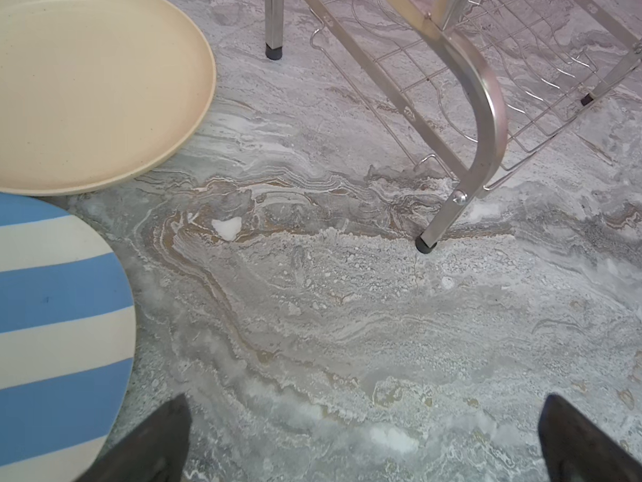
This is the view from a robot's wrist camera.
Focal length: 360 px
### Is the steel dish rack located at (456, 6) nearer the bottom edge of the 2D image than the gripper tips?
No.

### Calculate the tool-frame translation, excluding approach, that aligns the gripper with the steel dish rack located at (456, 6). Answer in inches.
Right by 1.9in / up by 3.6in.

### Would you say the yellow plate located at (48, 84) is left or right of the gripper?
Left.

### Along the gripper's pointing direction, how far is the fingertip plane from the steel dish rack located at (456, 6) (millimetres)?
Around 143mm.

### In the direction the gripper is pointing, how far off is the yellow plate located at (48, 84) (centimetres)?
Around 23.6cm.

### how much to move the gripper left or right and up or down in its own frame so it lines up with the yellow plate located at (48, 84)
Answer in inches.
Left by 9.6in / up by 1.7in.

